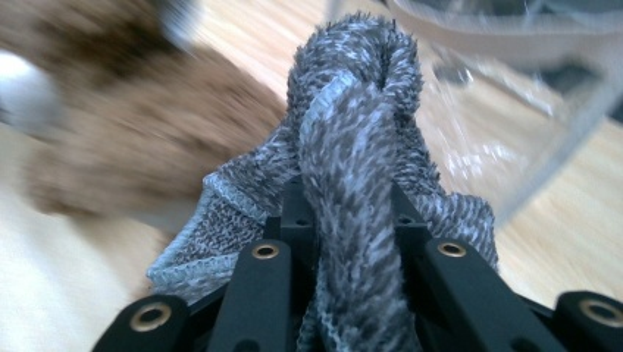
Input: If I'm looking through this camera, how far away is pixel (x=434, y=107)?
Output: Somewhere near 14.9 inches.
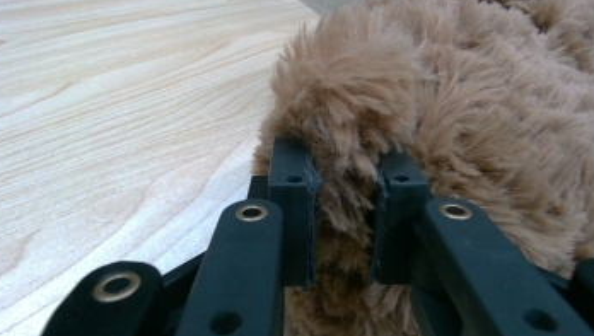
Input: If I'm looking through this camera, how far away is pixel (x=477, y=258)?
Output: Somewhere near 2.5 inches.
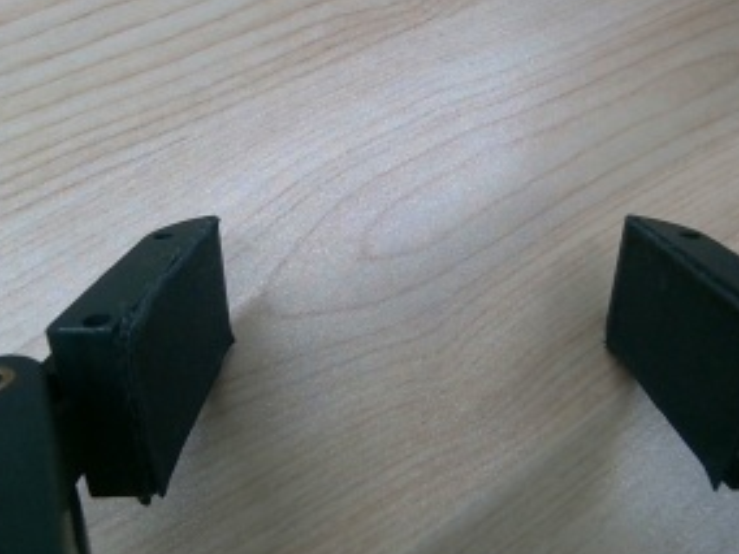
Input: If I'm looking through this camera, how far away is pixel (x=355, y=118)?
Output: Somewhere near 4.9 inches.
